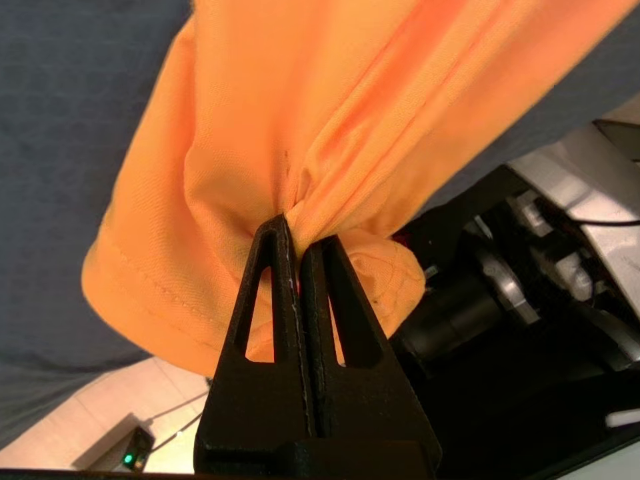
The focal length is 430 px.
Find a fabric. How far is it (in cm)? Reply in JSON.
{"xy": [327, 104], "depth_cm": 11.6}
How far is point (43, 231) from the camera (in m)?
0.149
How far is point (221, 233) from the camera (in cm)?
13.0
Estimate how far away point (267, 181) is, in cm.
12.7
